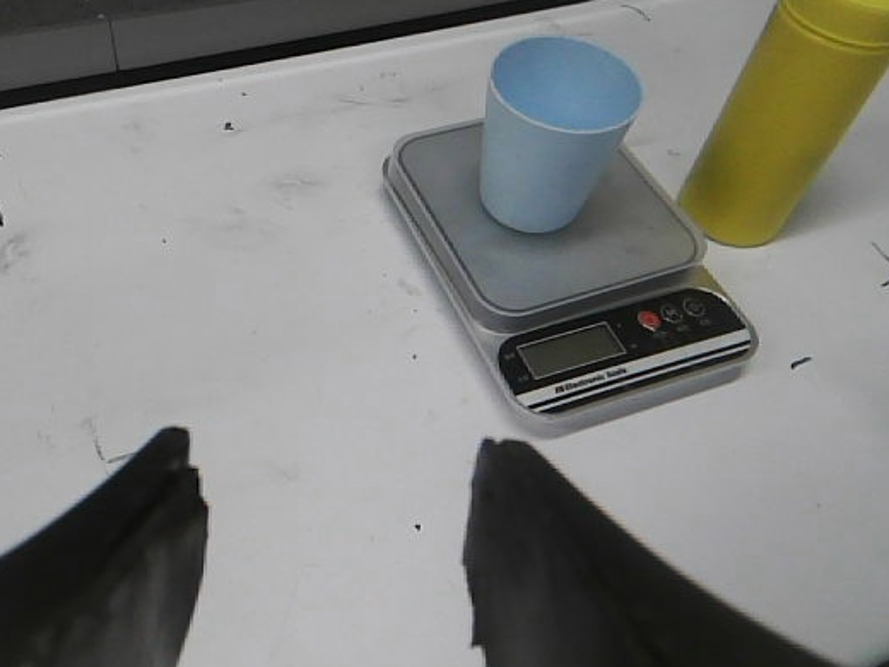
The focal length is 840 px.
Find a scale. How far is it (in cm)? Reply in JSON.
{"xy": [597, 318], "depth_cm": 44.7}
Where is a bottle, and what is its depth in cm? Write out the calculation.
Location: (828, 41)
Endpoints: (751, 53), (858, 111)
Size in the image = √((858 - 751)² + (111 - 53)²) = 122 px
True size ≈ 6.2 cm
Distance = focal length · true size / size in the image = 840 · 6.2 / 122 = 42.7 cm
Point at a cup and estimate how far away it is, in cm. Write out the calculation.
Location: (563, 101)
Endpoints: (499, 219), (587, 42)
Size in the image = √((587 - 499)² + (219 - 42)²) = 198 px
True size ≈ 10.1 cm
Distance = focal length · true size / size in the image = 840 · 10.1 / 198 = 42.8 cm
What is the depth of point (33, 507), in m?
0.385
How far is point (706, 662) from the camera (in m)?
0.068
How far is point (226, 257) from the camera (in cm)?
48.8
